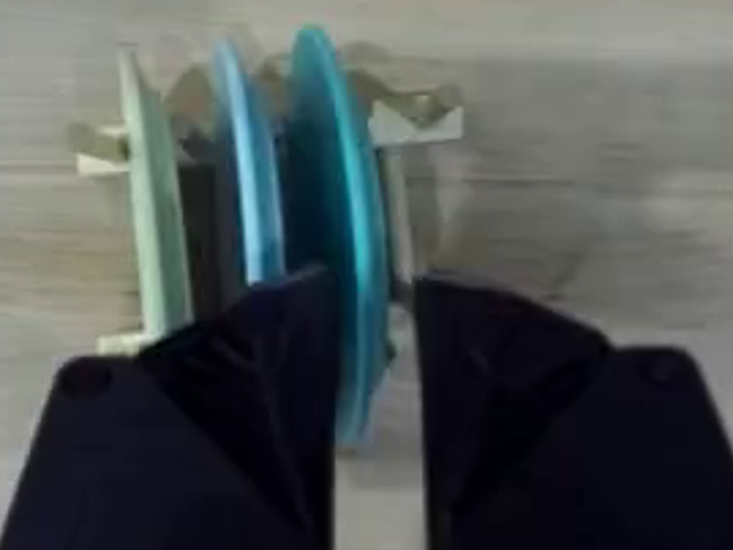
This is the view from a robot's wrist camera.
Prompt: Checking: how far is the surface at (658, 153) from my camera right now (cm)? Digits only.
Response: 34.7

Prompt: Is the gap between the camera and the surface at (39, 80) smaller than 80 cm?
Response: yes

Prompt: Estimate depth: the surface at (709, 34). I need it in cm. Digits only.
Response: 34.6

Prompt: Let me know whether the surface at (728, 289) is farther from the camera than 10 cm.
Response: yes

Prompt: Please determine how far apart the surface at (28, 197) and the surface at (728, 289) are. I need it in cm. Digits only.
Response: 24.4

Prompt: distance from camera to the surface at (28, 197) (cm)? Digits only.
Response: 33.4

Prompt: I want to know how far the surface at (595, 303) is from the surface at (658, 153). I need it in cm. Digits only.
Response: 5.7

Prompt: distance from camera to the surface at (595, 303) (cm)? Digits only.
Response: 34.9

